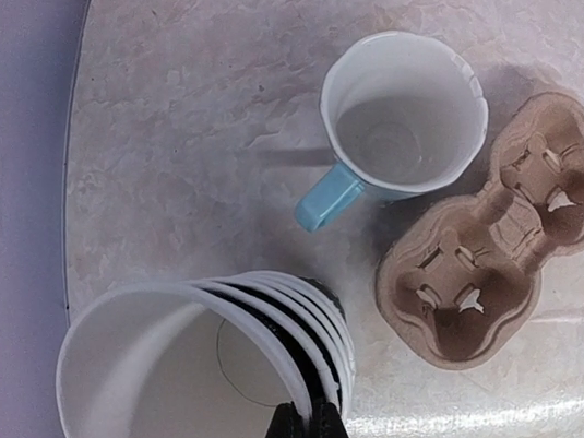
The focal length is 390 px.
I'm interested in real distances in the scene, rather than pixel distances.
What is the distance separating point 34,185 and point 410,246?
0.350 m

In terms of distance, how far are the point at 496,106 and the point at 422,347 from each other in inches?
7.69

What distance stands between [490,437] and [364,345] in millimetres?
143

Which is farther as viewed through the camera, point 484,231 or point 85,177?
point 85,177

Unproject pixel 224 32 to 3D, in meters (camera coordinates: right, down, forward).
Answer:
(-0.060, -0.165, 0.311)

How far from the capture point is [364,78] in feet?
0.677

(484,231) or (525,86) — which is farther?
(525,86)

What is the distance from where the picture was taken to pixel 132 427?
0.120 metres

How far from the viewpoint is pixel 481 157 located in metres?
0.272

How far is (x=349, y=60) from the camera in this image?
18.1 centimetres

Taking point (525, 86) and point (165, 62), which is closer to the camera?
point (525, 86)

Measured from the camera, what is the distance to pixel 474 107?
0.566ft

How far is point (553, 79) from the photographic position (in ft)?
0.862

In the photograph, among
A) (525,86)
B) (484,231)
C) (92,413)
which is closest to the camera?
(92,413)

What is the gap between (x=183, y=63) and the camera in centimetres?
31.6

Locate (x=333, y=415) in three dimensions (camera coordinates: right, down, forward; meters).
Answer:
(0.010, 0.046, 0.082)

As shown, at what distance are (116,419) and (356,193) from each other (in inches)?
5.80

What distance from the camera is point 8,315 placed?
0.282 m

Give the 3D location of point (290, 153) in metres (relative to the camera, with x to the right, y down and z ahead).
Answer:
(-0.001, -0.051, 0.296)

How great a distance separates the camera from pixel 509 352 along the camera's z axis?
0.260 m

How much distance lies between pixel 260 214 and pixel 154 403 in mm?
184

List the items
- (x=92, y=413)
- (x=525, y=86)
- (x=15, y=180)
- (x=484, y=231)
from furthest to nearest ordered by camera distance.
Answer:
(x=15, y=180), (x=525, y=86), (x=484, y=231), (x=92, y=413)

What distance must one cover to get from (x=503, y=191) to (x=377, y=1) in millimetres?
191
